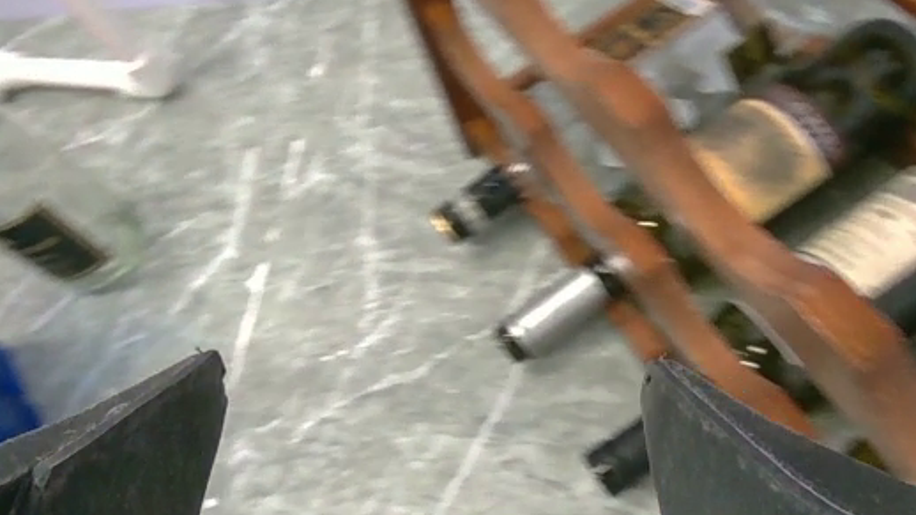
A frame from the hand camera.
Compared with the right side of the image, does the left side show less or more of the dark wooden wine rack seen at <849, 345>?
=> less
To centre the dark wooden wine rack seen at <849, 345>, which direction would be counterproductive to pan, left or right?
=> left
